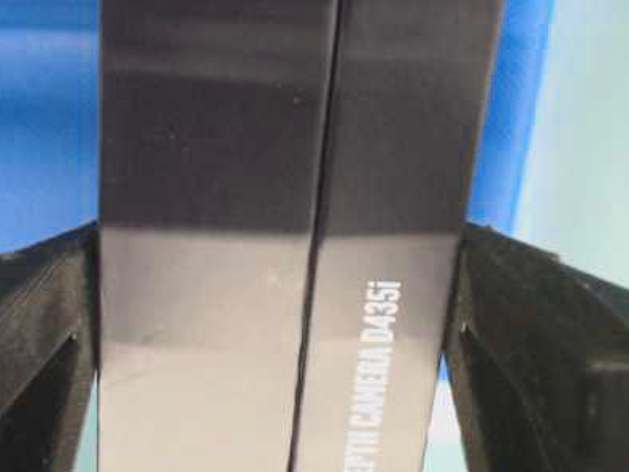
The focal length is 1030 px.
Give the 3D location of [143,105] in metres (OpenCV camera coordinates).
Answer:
(-0.021, -0.016, 0.128)

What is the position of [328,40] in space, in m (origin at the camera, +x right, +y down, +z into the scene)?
(0.002, -0.024, 0.125)

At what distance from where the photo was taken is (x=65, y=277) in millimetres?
128

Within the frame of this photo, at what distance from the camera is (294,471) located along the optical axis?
158 mm

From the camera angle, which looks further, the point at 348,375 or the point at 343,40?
the point at 348,375

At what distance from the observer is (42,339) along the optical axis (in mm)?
118

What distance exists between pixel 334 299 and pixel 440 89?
1.30 inches

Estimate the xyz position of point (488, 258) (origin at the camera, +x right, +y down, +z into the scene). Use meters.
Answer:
(0.022, 0.003, 0.131)

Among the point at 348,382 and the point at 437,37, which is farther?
the point at 348,382

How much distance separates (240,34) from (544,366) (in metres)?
0.052

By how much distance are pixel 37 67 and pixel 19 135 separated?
0.057 feet

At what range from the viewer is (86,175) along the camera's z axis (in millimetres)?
244

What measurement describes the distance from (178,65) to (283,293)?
36mm

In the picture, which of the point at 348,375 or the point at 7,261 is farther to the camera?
the point at 348,375

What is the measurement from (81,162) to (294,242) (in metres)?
0.118

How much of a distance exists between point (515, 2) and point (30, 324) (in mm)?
154

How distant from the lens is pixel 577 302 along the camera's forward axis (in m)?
0.113

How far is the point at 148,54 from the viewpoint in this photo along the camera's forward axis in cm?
12.4

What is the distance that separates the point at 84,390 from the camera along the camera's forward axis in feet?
0.457

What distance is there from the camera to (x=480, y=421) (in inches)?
5.19

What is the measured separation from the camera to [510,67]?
0.238 metres
